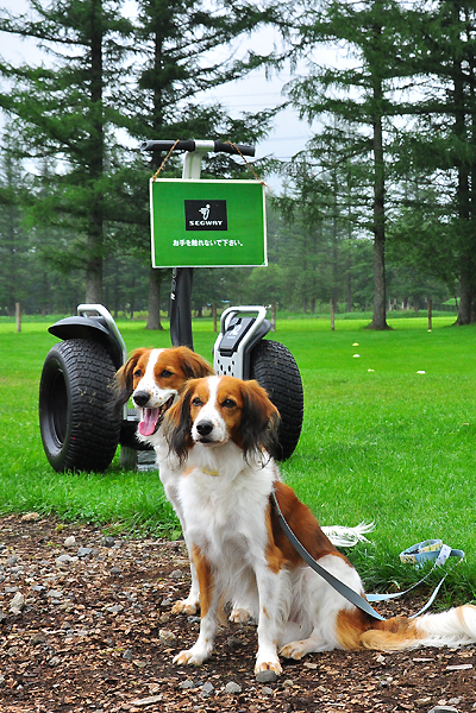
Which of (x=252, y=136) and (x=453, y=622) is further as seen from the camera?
(x=252, y=136)

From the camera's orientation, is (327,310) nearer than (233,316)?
No

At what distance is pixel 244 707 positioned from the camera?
7.38 ft

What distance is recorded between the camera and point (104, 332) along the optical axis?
4.89 metres

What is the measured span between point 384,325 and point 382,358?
11.4m

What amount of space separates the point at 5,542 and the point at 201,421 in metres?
2.15

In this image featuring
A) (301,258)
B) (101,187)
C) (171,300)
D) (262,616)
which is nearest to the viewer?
(262,616)

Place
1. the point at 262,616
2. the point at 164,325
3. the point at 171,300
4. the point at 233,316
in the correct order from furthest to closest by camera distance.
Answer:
the point at 164,325 > the point at 233,316 > the point at 171,300 > the point at 262,616

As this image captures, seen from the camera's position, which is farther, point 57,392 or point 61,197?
point 61,197

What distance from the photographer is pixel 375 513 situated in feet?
13.3

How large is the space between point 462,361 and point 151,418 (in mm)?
11579

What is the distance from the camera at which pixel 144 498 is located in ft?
14.0

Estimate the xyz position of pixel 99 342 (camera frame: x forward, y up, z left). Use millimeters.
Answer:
(5051, 97, 981)

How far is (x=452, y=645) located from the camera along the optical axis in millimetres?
2506

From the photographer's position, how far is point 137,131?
82.1ft

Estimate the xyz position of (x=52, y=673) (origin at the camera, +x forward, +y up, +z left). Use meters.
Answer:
(2.49, -1.11, 0.64)

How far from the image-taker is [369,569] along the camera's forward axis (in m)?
3.22

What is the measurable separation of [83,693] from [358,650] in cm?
96

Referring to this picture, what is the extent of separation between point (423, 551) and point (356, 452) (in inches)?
109

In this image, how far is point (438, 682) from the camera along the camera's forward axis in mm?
2268

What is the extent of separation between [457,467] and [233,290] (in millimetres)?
55293

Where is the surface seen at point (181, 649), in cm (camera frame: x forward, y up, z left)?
(271, -111, 21)

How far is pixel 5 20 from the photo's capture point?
2506 cm
